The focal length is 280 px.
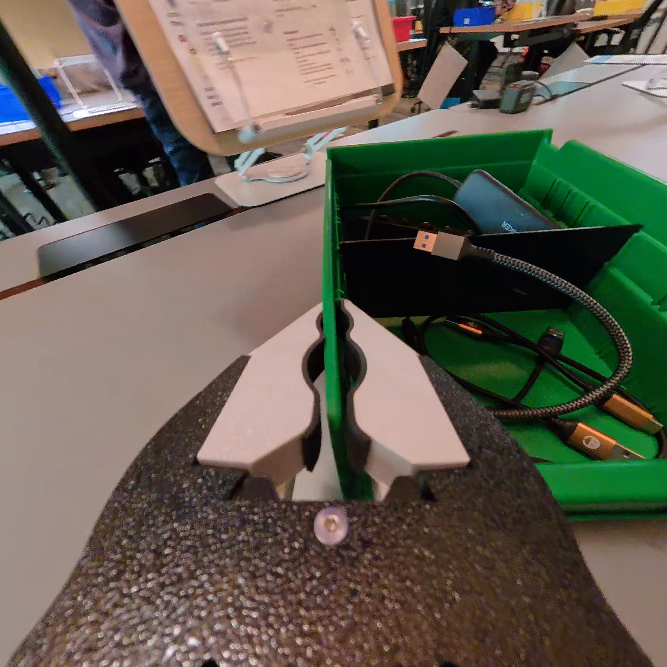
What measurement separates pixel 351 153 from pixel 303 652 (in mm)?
333

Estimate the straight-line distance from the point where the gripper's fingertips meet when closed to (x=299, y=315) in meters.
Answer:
0.119

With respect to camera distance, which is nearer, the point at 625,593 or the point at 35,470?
the point at 625,593

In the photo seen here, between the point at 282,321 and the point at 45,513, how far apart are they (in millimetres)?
196

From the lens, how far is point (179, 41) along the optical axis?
0.948 feet

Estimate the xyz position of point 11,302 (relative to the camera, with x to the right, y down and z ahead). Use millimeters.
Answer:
(-355, -34, 309)

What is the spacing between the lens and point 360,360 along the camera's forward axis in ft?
0.318

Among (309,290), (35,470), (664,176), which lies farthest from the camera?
(664,176)

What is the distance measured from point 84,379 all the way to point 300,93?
39.5cm

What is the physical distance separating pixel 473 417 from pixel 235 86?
41.3 cm

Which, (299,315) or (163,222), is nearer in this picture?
(299,315)

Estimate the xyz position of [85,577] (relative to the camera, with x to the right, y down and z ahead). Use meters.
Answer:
(-0.042, 0.041, 0.047)

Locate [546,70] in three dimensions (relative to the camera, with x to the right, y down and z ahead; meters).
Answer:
(2.591, -3.200, 3.407)

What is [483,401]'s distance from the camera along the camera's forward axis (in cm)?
19.0

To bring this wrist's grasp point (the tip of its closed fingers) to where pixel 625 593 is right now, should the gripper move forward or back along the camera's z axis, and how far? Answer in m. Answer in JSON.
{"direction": "back", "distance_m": 0.024}

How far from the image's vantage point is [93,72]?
3.805 feet

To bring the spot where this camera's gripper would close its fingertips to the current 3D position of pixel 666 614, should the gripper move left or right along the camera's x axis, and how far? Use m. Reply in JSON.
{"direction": "right", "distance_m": 0.147}

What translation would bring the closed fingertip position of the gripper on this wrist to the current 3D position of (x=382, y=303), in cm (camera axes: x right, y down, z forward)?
(4.0, -1.0, 7.5)

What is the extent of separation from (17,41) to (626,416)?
1.822 m

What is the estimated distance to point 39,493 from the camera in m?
0.174

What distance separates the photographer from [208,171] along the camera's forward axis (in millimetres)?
1151

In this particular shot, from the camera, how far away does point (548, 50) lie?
3249 mm

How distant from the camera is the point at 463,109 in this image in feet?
2.456

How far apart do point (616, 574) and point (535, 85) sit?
978 millimetres

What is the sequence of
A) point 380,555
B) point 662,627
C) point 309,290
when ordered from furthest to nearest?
1. point 309,290
2. point 662,627
3. point 380,555

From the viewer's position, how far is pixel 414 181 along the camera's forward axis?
0.292 metres

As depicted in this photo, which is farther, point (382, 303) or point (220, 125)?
point (220, 125)
